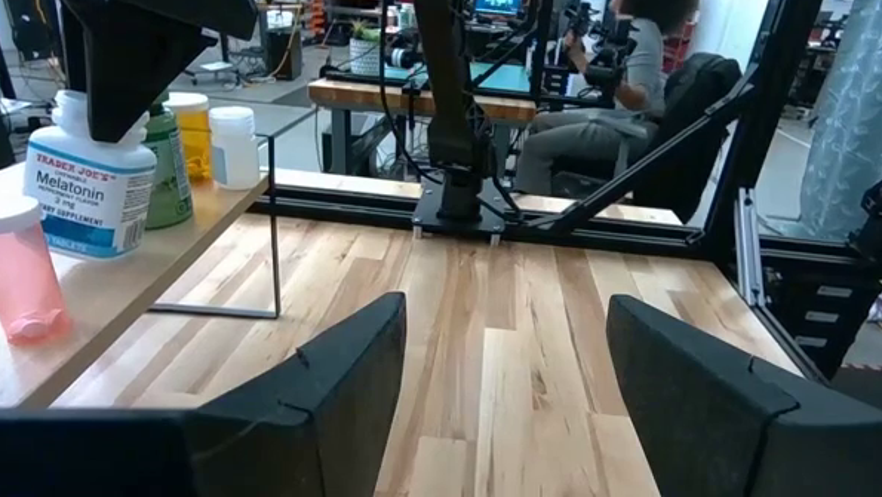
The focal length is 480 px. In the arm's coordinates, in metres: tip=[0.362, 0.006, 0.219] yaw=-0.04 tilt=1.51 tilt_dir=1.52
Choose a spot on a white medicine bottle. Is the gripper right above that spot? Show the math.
White medicine bottle: at (86, 186)
Going straight down, the gripper lands: below the picture
Error right in the picture ≈ -0.211 m
Error up in the picture ≈ 0.144 m
Picture right, in the arm's axes = (cos(yaw), sin(yaw)) = (cos(-0.04), sin(-0.04)) = (0.999, -0.040)
Picture up, in the arm's axes = (-sin(yaw), cos(yaw)) = (0.040, 0.999)
Move = error right × picture right + error up × picture up = -0.211 × (0.999, -0.040) + 0.144 × (0.040, 0.999) = (-0.205, 0.152) m
Target = tip + move = (0.362, 0.006) + (-0.205, 0.152) = (0.157, 0.158) m
Distance to move = √((-0.205)² + 0.152²) = 0.255 m
Lined up (within 0.02 m)? 0.255 ≥ 0.02, so no
